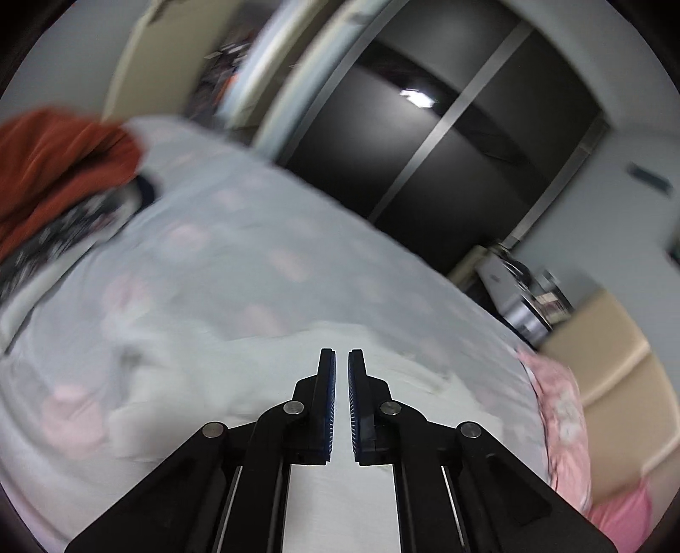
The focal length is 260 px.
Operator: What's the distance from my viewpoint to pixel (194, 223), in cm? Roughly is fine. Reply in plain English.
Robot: The depth of pixel (194, 223) is 33 centimetres.
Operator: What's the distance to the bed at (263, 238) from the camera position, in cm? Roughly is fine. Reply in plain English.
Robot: The bed at (263, 238) lies at roughly 40 centimetres from the camera.
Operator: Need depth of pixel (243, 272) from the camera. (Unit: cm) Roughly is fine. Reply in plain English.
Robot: From where the picture was taken, pixel (243, 272) is about 33 centimetres away.
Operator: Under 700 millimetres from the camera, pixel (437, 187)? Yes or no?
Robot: no
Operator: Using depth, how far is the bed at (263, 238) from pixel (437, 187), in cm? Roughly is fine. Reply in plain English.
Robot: The segment joining the bed at (263, 238) and pixel (437, 187) has a length of 139 centimetres.
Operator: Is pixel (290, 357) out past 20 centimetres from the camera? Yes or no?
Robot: yes
